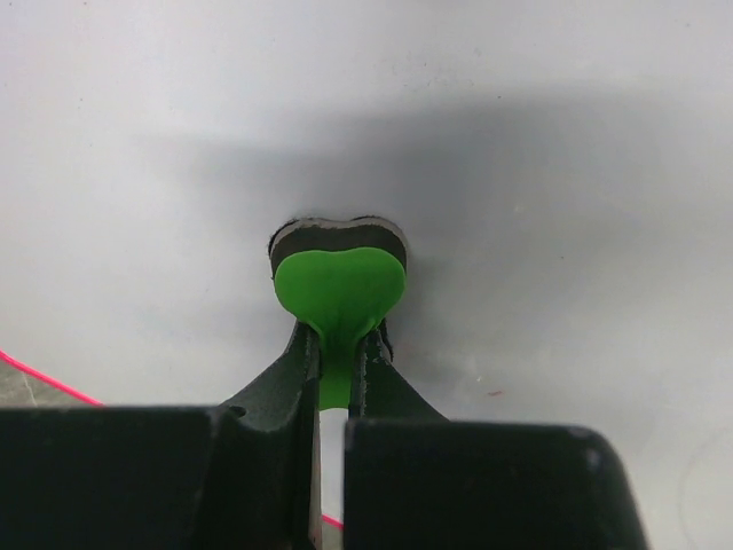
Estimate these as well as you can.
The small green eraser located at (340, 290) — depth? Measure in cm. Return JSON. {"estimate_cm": 11.6}
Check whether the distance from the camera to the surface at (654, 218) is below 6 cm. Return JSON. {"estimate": false}
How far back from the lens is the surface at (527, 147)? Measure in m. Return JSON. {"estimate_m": 0.114}
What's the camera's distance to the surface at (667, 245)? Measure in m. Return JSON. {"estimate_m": 0.126}
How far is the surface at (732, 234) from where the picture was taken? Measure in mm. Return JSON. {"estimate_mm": 120}
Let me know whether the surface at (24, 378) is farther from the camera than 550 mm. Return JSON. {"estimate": false}
